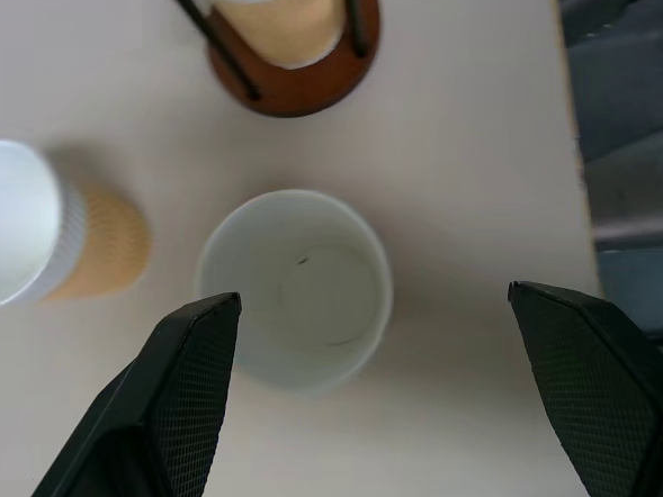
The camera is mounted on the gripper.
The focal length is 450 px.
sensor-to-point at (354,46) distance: 23.7 cm
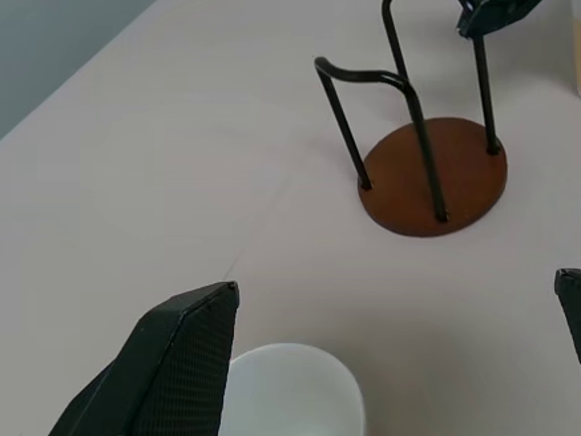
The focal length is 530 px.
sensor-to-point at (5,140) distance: 60.2 cm
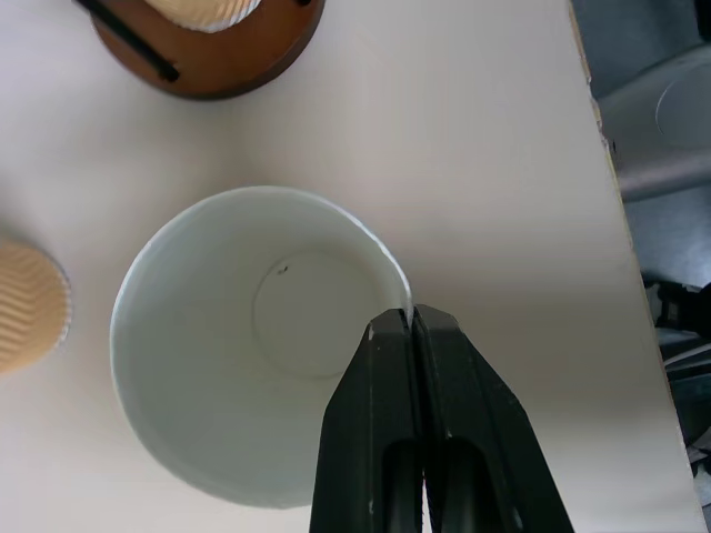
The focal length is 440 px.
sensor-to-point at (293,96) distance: 18.3 cm
